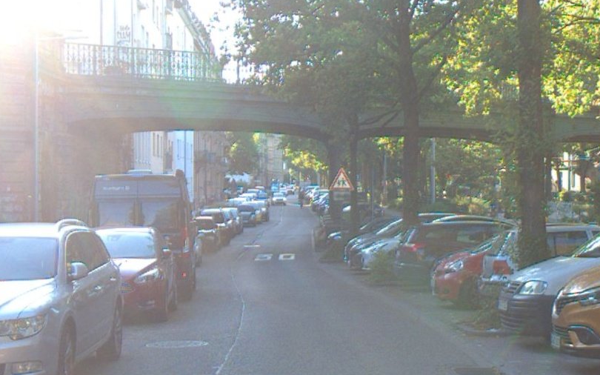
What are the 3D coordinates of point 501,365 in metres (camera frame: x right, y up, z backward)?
(2.21, -1.86, -12.97)

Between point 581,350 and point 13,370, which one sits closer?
point 13,370

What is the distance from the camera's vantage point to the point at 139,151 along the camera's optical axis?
222ft

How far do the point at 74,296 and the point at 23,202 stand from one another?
29497mm

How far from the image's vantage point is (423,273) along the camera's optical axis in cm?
2646

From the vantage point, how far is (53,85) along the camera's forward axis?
142ft

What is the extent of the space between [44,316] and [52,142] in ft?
108

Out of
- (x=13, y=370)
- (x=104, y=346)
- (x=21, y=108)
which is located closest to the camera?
(x=13, y=370)

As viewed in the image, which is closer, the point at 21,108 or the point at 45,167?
the point at 21,108

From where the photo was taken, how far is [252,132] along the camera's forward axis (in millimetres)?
61456

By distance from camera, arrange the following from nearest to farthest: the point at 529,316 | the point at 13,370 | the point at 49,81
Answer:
the point at 13,370 → the point at 529,316 → the point at 49,81

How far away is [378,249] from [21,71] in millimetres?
15522

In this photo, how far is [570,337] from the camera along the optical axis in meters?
12.1

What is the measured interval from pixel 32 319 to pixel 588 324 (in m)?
5.26

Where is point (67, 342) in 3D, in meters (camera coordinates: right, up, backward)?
(-2.03, -1.28, -10.50)

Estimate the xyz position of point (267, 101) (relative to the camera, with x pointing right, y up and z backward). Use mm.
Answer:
(-1343, 3400, -49839)

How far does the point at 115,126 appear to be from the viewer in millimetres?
53376

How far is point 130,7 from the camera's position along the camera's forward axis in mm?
61889

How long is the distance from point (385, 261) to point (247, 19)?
7.08 meters

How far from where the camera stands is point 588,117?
61642 millimetres

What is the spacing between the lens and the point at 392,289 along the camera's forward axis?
27.4 metres

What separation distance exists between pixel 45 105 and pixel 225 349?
2899 centimetres

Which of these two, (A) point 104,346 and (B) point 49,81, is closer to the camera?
(A) point 104,346
